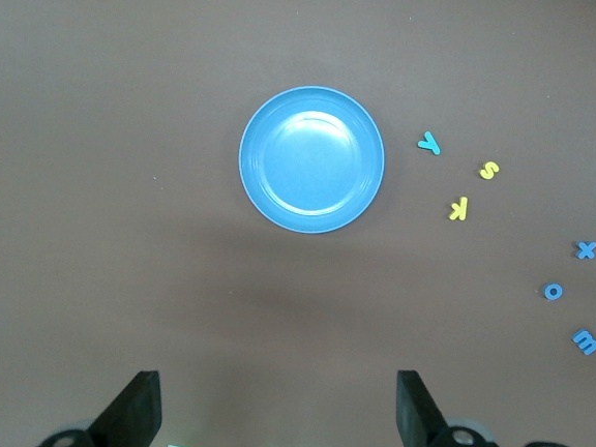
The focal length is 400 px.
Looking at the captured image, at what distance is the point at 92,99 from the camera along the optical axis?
0.573 m

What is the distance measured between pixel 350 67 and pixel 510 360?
1.640ft

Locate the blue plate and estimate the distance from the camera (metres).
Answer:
(311, 160), 0.561 metres

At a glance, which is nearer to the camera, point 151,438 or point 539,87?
point 151,438

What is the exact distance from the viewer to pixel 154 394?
147 millimetres

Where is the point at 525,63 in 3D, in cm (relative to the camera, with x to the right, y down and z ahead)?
(30.2, -21.3, 52.5)

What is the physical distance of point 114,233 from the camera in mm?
609

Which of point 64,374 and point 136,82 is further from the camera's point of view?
point 64,374

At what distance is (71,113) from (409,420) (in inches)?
24.26

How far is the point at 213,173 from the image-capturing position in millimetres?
582

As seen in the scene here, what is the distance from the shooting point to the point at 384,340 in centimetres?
61.4

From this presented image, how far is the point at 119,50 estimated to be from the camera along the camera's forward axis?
1.827 ft

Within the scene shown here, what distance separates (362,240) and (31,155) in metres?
0.503

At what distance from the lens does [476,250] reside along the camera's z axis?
22.79 inches

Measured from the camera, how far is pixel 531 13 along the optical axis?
0.514m

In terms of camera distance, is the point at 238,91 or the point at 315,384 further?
the point at 315,384

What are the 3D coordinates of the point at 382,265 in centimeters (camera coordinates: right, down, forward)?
(12.5, 6.2, 59.2)

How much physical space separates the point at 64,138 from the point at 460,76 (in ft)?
1.854
